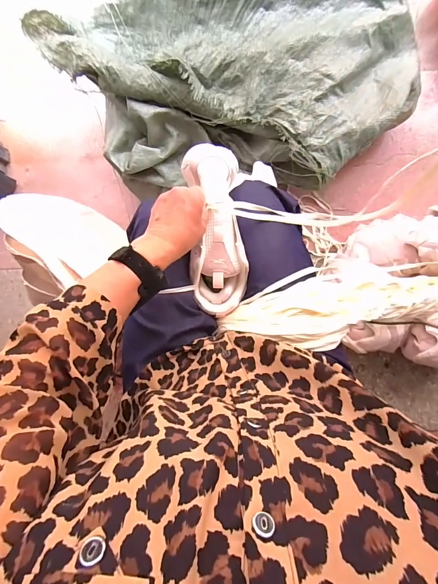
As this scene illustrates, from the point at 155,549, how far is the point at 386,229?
82.1 centimetres

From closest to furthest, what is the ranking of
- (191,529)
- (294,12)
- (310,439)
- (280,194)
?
(191,529), (310,439), (280,194), (294,12)

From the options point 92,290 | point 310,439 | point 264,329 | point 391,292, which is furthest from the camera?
point 391,292

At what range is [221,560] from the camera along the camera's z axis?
150mm

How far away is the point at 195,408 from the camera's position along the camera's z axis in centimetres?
28.8

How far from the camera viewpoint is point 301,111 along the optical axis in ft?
2.15

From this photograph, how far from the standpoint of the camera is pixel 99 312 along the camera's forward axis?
288 mm

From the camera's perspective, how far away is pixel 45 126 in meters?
0.92

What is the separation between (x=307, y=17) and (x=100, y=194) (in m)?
0.69

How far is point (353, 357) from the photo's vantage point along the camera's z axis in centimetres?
89.8

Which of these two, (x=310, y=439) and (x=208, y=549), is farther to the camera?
(x=310, y=439)

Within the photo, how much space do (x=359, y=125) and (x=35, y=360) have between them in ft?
2.54

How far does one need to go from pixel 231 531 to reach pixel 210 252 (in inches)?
13.36

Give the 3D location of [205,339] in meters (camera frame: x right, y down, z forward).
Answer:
(-0.018, 0.067, 0.423)

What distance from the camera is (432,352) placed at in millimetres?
702

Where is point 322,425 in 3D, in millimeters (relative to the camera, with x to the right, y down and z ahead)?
(78, 100, 228)

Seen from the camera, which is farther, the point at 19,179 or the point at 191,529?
the point at 19,179

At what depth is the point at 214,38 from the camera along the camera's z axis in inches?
26.14

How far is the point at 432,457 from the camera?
19.6 cm

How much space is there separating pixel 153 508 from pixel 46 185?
1.02 metres

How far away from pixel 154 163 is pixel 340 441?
0.70 metres

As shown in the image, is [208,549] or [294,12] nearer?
[208,549]

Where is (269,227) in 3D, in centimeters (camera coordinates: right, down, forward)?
(7.8, -9.9, 46.9)
